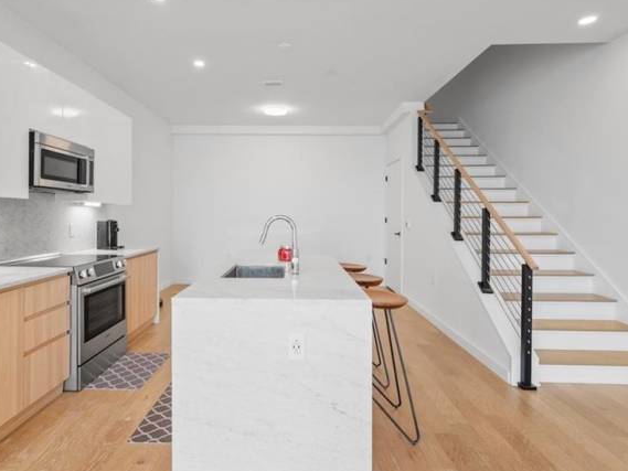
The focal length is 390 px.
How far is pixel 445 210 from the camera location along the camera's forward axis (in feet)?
14.6

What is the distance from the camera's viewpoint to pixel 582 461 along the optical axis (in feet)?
7.19

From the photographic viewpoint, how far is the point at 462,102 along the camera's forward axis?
6.48 m

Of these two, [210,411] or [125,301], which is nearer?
[210,411]

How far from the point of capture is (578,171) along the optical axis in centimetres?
404

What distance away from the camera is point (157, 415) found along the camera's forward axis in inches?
96.0

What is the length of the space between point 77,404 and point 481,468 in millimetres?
2431

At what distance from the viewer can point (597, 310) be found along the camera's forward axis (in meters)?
3.68

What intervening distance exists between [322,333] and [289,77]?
3.29 metres

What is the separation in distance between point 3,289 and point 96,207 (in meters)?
2.32

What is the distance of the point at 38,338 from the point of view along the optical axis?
2.25 meters

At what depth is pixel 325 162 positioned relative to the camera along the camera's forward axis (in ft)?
22.2

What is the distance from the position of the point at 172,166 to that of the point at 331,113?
9.41 feet

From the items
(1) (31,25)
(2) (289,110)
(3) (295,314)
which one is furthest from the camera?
(2) (289,110)

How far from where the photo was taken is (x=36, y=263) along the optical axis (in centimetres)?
277

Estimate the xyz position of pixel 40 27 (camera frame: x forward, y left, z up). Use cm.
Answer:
(290, 221, 168)

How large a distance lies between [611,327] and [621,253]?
64 centimetres

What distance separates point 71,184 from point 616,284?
15.4ft

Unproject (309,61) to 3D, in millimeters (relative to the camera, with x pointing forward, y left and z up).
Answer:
(3734, 53, 1705)

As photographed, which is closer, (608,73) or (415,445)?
(415,445)

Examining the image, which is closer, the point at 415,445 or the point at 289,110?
the point at 415,445

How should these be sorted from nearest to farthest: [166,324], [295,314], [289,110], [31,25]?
[295,314], [31,25], [166,324], [289,110]

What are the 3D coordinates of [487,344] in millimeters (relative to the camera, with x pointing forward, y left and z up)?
(3459, -1430, -901)
